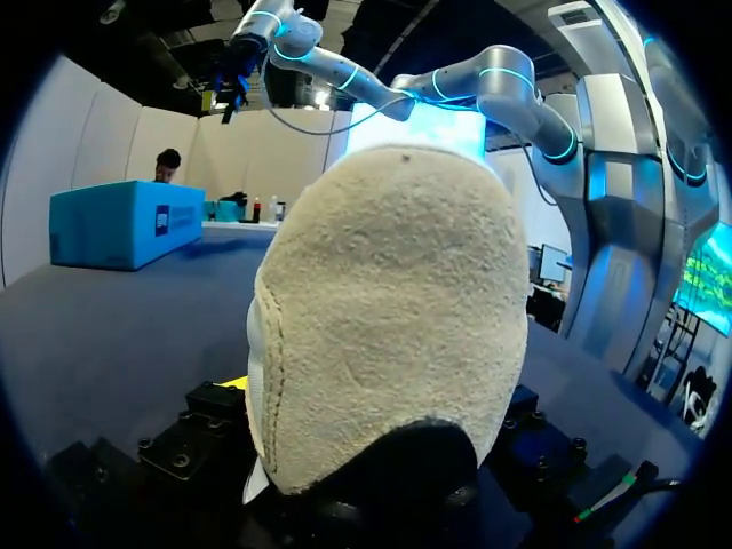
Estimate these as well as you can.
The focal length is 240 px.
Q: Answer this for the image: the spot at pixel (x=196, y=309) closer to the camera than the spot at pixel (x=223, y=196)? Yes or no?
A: Yes.
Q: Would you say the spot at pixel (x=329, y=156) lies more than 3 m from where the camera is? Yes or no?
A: No.
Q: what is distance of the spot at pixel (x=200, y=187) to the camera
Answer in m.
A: 1.99
